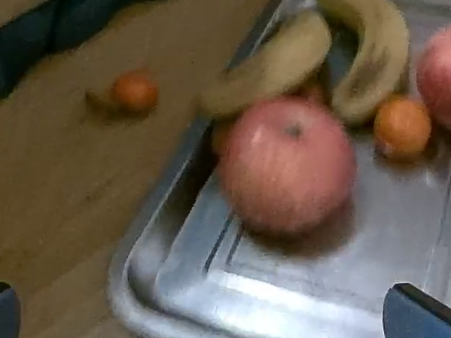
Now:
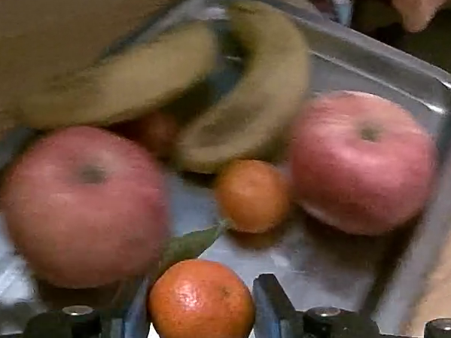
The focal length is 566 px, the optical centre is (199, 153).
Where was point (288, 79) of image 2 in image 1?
[394, 33]
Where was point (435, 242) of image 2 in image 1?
out of view
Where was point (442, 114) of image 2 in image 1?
out of view
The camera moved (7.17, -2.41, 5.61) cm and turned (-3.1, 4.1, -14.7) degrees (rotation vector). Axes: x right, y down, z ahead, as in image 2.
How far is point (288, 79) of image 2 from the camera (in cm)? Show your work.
Match in image 1: (394, 33)
Lens distortion: too large to triangulate
Estimated depth ≈ 28.6 cm
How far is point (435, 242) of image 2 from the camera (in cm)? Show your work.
Match in image 1: out of view, so can't triangulate
Estimated depth ≈ 24.1 cm
